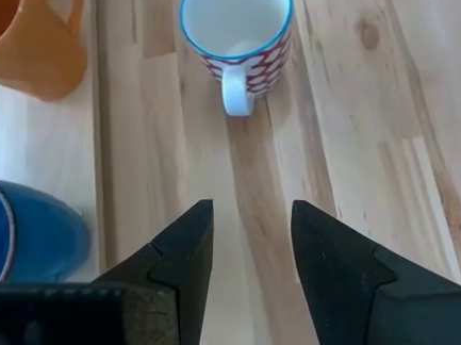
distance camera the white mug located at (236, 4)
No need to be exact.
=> Approx. 11 inches.
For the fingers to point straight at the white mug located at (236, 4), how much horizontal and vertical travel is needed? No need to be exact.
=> Left 0 inches / up 3 inches.
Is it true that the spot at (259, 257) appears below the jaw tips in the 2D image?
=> Yes.
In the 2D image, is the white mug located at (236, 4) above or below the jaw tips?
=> Above.
